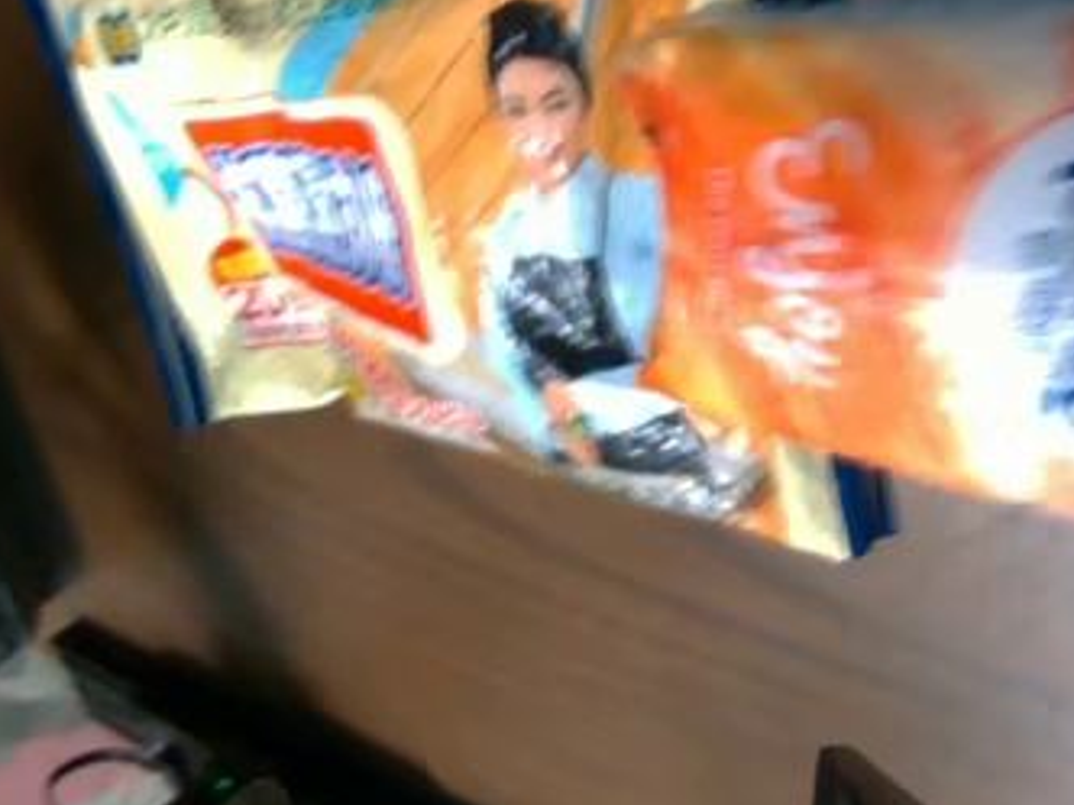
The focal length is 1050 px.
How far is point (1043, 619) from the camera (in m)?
0.199
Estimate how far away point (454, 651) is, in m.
0.341
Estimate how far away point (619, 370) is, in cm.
17.3
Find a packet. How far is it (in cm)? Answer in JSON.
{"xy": [978, 189], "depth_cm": 10.3}
